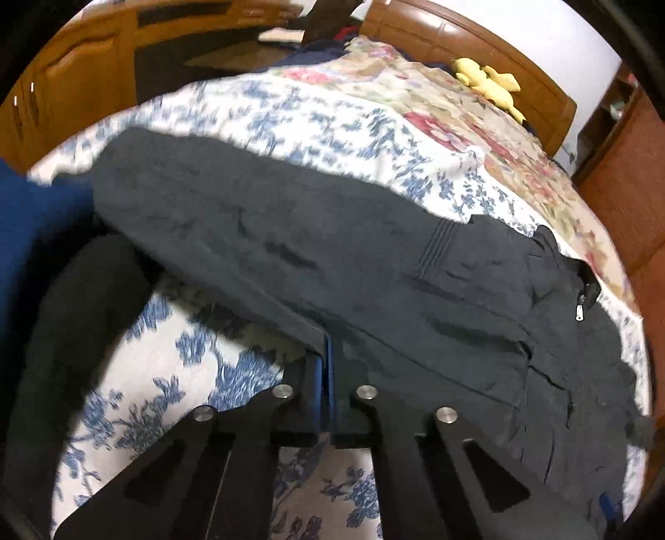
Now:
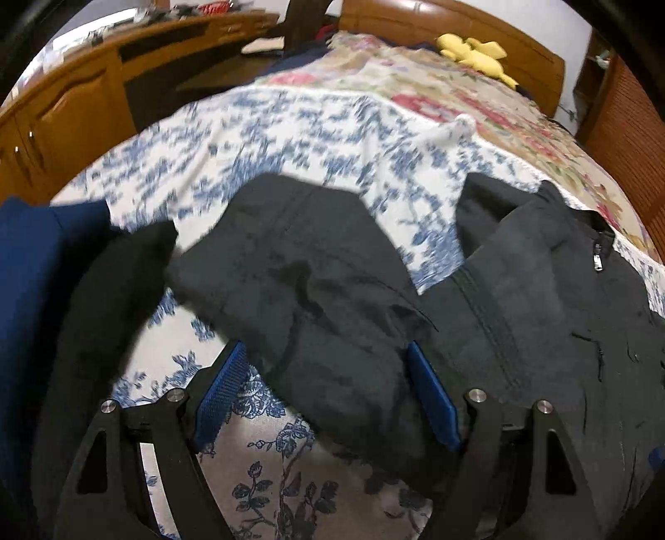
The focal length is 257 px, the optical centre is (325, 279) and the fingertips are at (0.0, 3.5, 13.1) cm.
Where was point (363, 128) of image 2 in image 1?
[375, 145]
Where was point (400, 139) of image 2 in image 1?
[411, 163]
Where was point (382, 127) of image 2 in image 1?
[395, 147]
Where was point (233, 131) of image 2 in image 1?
[240, 122]
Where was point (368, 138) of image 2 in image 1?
[382, 157]
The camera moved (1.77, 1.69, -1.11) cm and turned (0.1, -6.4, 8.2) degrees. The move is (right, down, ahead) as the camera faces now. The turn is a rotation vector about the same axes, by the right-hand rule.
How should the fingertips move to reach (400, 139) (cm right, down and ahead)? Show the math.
Match in image 1: (411, 163)
Lens distortion: too large to triangulate
Estimated depth: about 24.9 cm
Right of the camera: about 8.3 cm
Down from the camera: about -15.7 cm
Offset = (right, down, depth) - fingertips = (8.3, -15.7, 24.9) - (0.0, 3.5, 13.1) = (8.3, -19.2, 11.8) cm
Would closing now pinch that exact spot? no
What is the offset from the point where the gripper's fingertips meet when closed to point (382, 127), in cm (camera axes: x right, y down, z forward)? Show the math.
Match in image 1: (395, 147)
Lens distortion: too large to triangulate
Estimated depth: about 26.0 cm
Right of the camera: about 6.7 cm
Down from the camera: about -18.0 cm
Offset = (right, down, depth) - fingertips = (6.7, -18.0, 26.0) - (0.0, 3.5, 13.1) = (6.7, -21.5, 12.9) cm
Would closing now pinch that exact spot? no
